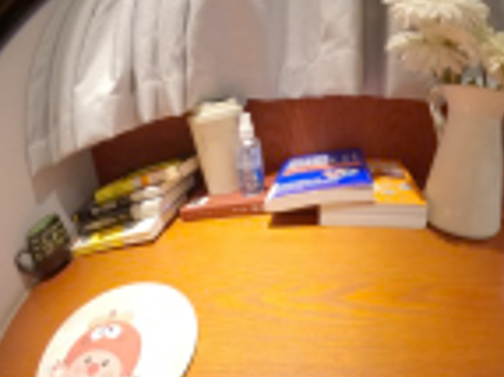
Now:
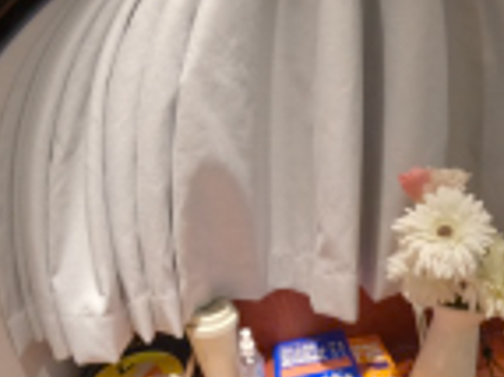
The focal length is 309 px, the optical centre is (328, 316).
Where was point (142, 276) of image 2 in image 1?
[153, 67]
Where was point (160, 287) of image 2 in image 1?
[166, 70]
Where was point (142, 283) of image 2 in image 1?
[152, 72]
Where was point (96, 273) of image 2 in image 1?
[113, 67]
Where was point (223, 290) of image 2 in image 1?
[232, 90]
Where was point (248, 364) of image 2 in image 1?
[245, 147]
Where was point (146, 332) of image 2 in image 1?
[146, 113]
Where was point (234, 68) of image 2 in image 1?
out of view
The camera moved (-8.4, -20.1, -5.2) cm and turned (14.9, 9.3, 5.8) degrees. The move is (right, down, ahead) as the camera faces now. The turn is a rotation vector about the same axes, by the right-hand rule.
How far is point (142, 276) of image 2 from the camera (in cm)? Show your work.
In image 1: (153, 67)
Lens distortion: too large to triangulate
Estimated depth ≈ 34.6 cm
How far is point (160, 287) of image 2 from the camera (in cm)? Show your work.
In image 1: (166, 70)
Lens distortion: too large to triangulate
Estimated depth ≈ 35.9 cm
